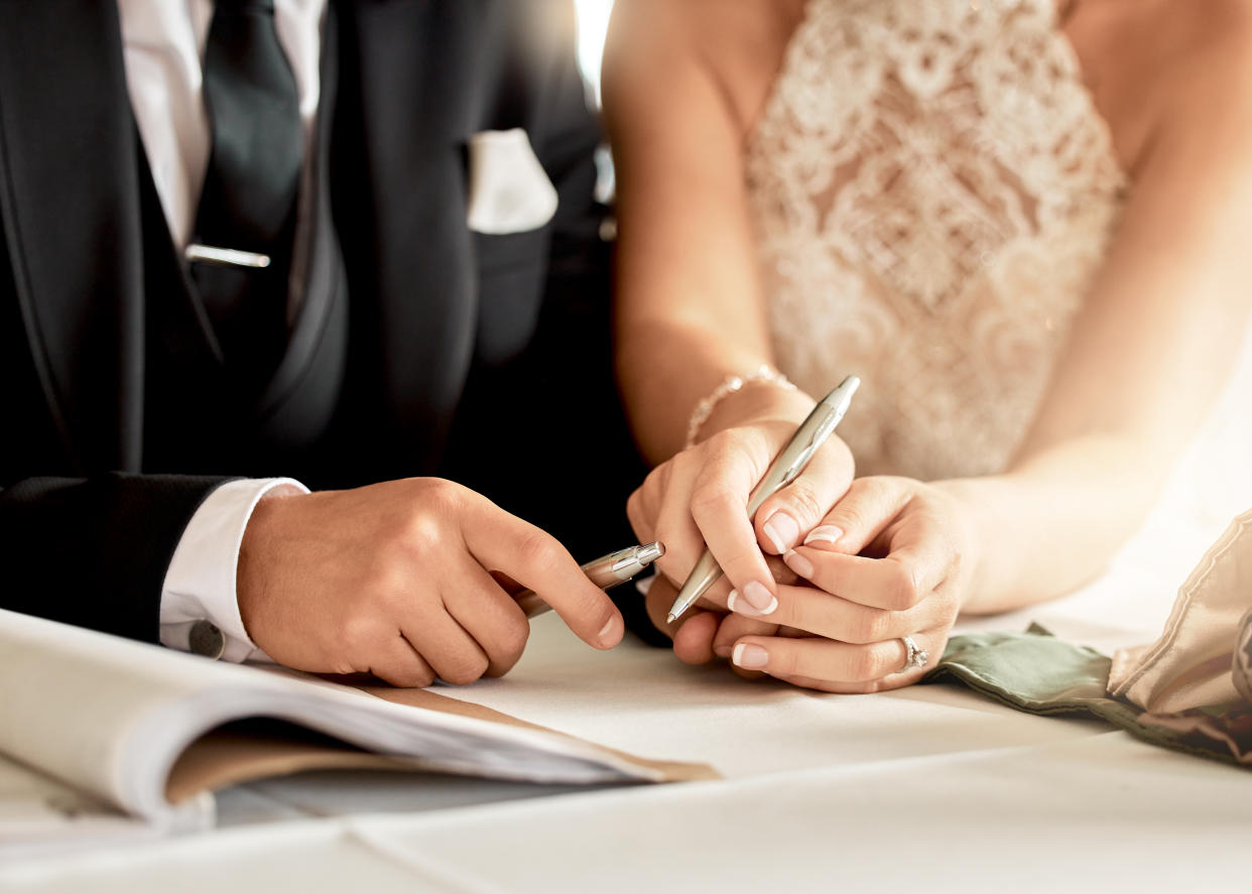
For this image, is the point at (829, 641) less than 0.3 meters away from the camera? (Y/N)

N

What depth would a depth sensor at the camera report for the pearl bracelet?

Approx. 0.827 meters

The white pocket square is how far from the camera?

Approx. 0.957 meters

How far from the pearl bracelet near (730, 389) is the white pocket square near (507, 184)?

Approx. 0.211 meters

